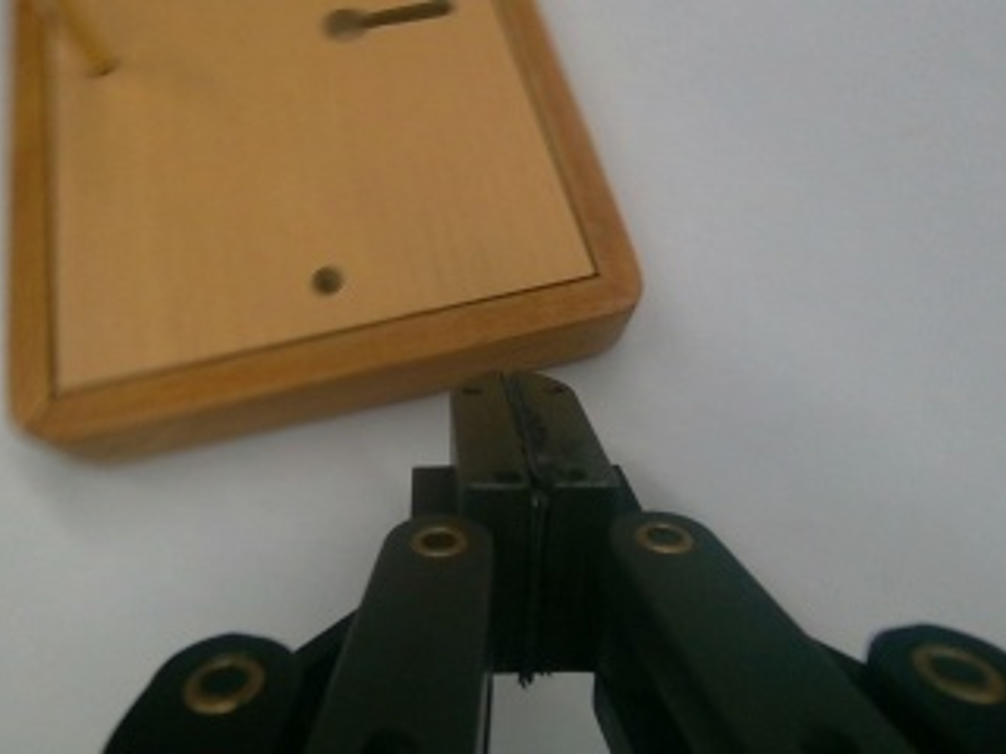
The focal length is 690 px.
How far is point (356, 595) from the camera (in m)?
0.133
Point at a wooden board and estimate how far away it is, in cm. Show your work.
Location: (319, 234)
Edges: (14, 227), (620, 227)
Apparent size = 620 - 14 = 606 px
Physical size: about 12.7 cm
Distance from the camera = focal length * physical size / apparent size = 690 * 12.7 / 606 = 14.5 cm
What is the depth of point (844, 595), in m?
0.133
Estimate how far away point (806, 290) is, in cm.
15.7
